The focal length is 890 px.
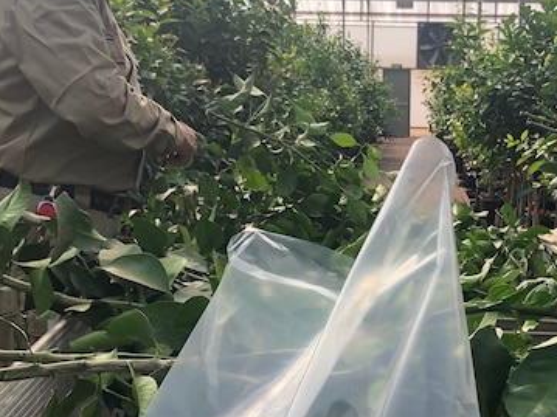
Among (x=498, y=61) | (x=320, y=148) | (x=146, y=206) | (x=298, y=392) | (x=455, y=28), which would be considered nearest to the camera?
(x=298, y=392)

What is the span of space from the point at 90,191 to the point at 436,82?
422 inches

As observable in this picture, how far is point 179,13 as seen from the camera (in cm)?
440

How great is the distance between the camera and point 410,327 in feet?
1.86

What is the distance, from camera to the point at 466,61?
28.1 feet

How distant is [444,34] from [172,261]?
79.0 feet

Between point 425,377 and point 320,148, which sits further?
point 320,148

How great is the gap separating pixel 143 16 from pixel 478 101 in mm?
3148

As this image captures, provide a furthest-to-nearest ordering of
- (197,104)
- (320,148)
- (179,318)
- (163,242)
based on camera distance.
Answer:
(197,104) → (320,148) → (163,242) → (179,318)

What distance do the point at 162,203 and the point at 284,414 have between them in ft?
6.20

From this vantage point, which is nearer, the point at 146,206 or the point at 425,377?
the point at 425,377

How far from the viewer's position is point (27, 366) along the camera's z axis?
0.85m

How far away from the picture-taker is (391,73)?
1090 inches

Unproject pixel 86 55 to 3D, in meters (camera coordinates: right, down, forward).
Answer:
(-0.48, -0.39, 2.36)

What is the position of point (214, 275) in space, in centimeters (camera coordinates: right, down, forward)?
(-8, 8, 113)

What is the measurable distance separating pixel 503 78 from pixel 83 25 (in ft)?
13.0

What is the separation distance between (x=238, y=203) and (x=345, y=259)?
1.03m

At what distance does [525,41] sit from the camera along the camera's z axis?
5.81 metres

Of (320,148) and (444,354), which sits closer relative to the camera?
(444,354)

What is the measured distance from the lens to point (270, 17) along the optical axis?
189 inches

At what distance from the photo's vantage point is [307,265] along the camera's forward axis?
31.2 inches

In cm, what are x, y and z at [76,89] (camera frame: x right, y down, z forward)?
(-50, -30, 234)

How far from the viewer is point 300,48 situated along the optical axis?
8266mm
